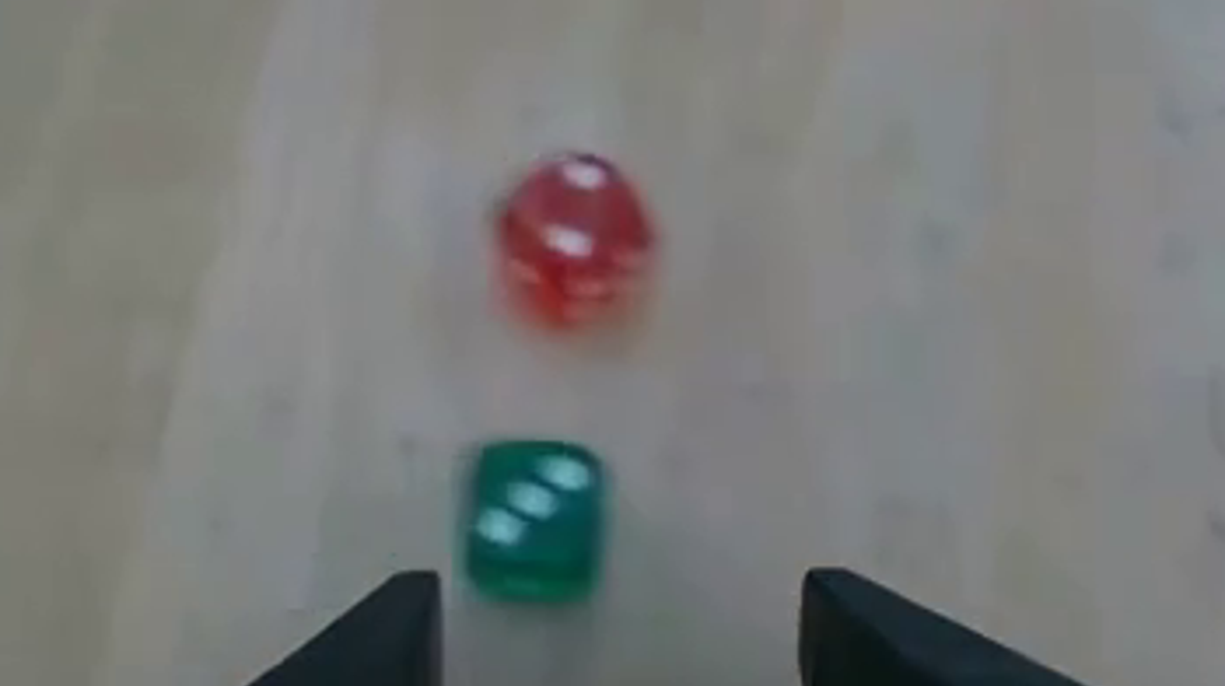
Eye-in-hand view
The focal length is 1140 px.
> With a gradient filter shading the lower part of the frame, which of the red die near [572, 218] or the tiny green die near [533, 523] receives heavier shading?
the tiny green die
> If y grows downward from the top of the photo, does the tiny green die near [533, 523] have a bigger y than the red die near [572, 218]?
yes
